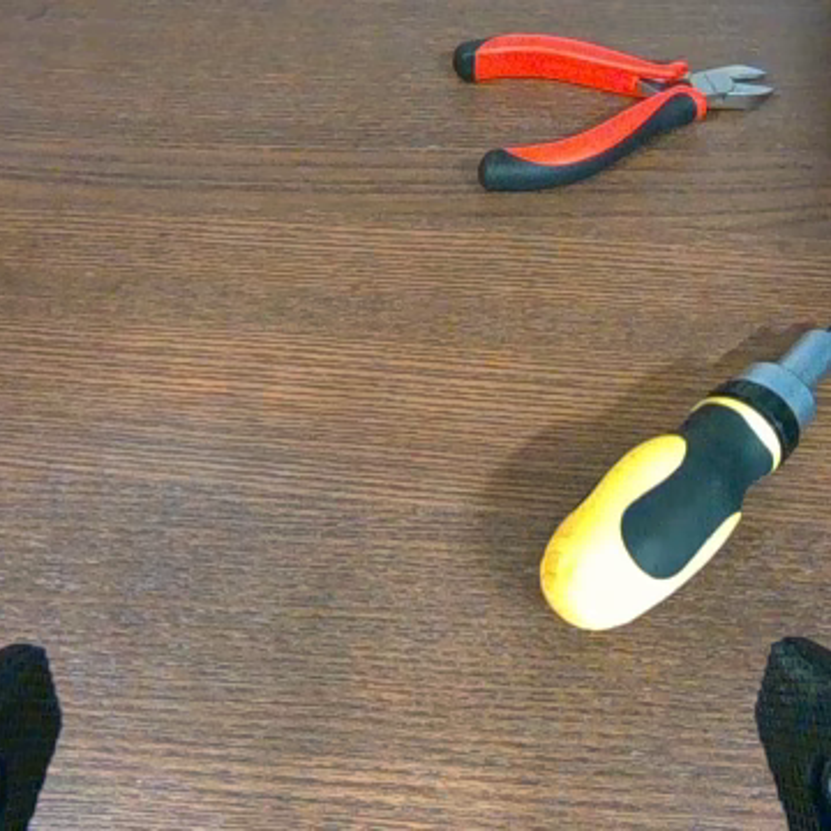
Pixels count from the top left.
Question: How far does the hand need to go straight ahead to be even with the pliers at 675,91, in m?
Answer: The pliers at 675,91: 0.205 meters.

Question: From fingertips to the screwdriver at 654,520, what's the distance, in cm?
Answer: It's 8.7 centimeters.

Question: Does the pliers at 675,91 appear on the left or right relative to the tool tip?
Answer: From what I can see, right.

